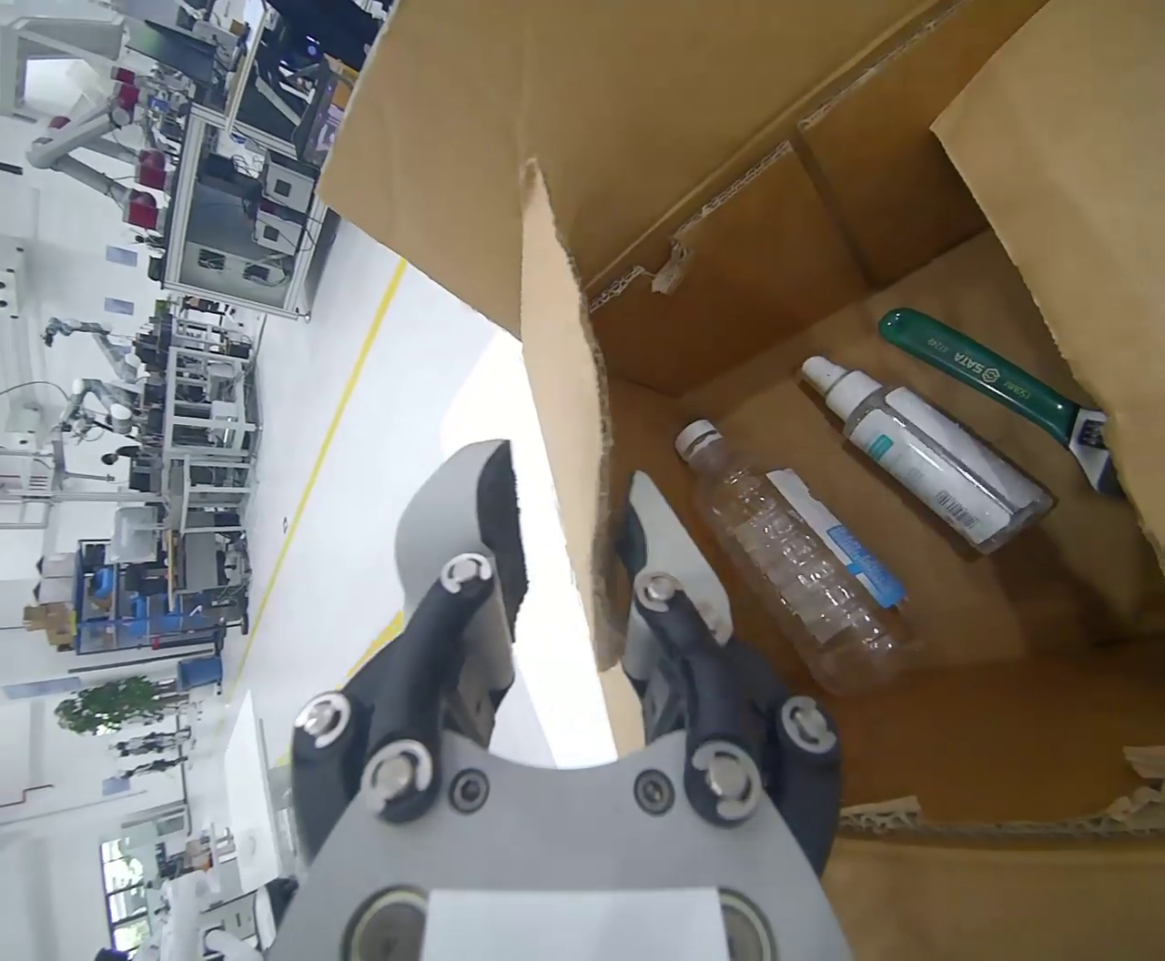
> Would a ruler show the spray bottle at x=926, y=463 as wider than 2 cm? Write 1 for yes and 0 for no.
1
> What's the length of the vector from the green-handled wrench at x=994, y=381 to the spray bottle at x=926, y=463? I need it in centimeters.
5.7 cm.
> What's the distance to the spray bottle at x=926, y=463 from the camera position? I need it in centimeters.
21.2 cm.
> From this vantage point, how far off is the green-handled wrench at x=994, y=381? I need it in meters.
0.209 m.
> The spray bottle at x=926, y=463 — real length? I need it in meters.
0.142 m.
